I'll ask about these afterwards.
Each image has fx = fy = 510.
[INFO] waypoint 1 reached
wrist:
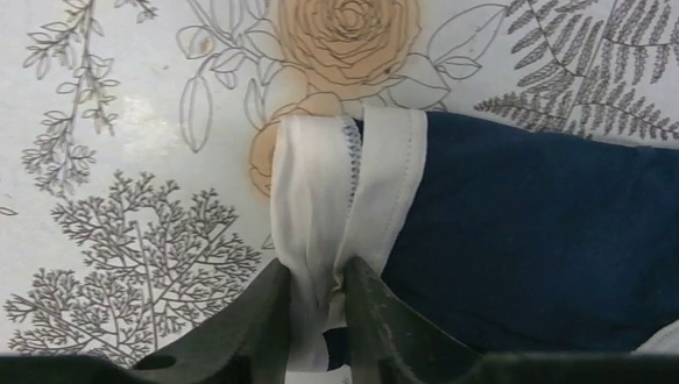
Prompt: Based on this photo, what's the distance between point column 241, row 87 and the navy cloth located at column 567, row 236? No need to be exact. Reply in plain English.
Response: Point column 241, row 87 and the navy cloth located at column 567, row 236 are 105 mm apart.

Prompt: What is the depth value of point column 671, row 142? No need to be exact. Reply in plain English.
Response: The camera is separated from point column 671, row 142 by 162 mm.

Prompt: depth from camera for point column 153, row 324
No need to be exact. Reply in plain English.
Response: Point column 153, row 324 is at a depth of 149 mm.

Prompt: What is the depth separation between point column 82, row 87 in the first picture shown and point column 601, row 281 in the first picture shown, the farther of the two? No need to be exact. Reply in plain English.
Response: The camera's distance to point column 601, row 281 in the first picture shown is greater than its distance to point column 82, row 87 in the first picture shown by 24 mm.

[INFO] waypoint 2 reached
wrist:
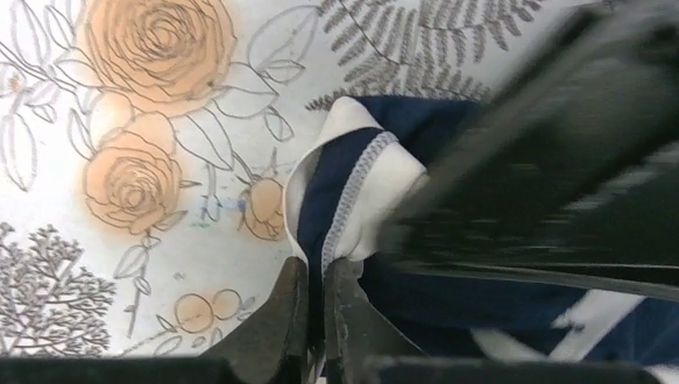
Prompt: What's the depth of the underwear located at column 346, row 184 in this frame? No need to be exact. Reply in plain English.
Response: Measured from the camera, the underwear located at column 346, row 184 is 136 mm away.

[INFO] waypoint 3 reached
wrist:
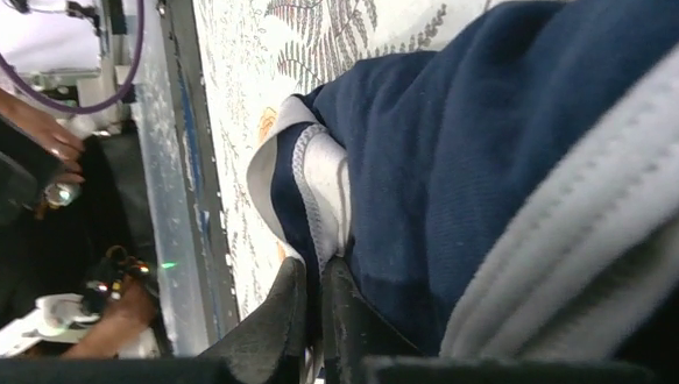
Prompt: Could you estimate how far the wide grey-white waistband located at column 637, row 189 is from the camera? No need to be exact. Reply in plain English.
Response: The camera's distance to the wide grey-white waistband located at column 637, row 189 comes out to 56 mm.

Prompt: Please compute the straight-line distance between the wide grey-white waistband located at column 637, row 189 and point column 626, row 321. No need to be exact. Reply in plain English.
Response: The direct distance between the wide grey-white waistband located at column 637, row 189 and point column 626, row 321 works out to 18 mm.

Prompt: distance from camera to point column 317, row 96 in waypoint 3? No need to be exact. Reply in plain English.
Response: The estimated depth of point column 317, row 96 in waypoint 3 from the camera is 140 mm.

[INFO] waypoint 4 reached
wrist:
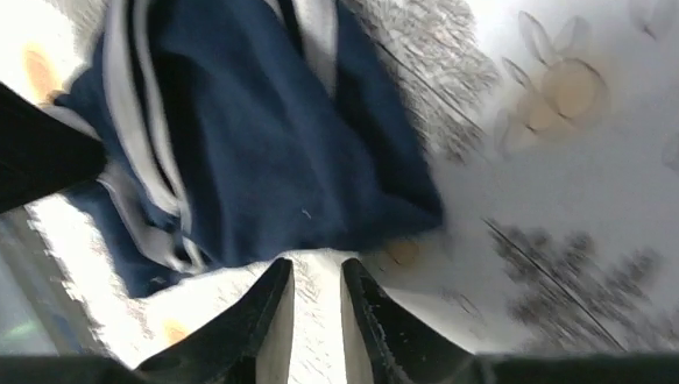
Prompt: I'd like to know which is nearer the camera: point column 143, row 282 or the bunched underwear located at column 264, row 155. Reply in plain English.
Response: Depth-wise, of point column 143, row 282 and the bunched underwear located at column 264, row 155, the nearer is the bunched underwear located at column 264, row 155.

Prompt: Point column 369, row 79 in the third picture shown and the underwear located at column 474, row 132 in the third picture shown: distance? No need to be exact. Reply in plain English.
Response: The estimated distance from the underwear located at column 474, row 132 in the third picture shown to point column 369, row 79 in the third picture shown is 41 mm.

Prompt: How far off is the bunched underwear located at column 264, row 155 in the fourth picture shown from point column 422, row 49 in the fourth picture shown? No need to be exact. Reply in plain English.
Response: The bunched underwear located at column 264, row 155 in the fourth picture shown lies at a distance from point column 422, row 49 in the fourth picture shown of about 53 mm.

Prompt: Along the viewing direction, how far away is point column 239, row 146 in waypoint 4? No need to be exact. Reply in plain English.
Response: The image puts point column 239, row 146 in waypoint 4 at a depth of 145 mm.

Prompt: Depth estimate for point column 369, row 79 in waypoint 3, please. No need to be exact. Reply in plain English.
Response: The scene depth at point column 369, row 79 in waypoint 3 is 113 mm.

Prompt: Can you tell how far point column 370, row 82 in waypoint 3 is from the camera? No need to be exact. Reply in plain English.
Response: Point column 370, row 82 in waypoint 3 lies at roughly 112 mm from the camera.

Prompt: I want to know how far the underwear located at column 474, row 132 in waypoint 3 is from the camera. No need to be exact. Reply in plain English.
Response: Judging by eye, the underwear located at column 474, row 132 in waypoint 3 is 78 mm from the camera.

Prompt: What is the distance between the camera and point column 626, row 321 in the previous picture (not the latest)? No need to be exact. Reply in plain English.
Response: The camera's distance to point column 626, row 321 in the previous picture (not the latest) comes out to 63 mm.

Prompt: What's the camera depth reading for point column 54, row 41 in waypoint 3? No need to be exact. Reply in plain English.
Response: The scene depth at point column 54, row 41 in waypoint 3 is 2277 mm.

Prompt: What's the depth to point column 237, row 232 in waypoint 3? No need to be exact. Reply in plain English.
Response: The scene depth at point column 237, row 232 in waypoint 3 is 287 mm.

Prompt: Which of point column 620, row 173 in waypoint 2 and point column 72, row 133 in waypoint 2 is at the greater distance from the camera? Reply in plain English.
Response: Given point column 620, row 173 in waypoint 2 and point column 72, row 133 in waypoint 2, the farther one from the lens is point column 72, row 133 in waypoint 2.

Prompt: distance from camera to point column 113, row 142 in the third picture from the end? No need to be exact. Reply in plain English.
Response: In camera coordinates, point column 113, row 142 in the third picture from the end has a depth of 137 mm.

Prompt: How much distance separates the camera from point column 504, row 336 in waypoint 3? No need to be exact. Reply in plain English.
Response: Point column 504, row 336 in waypoint 3 is at a depth of 74 mm.

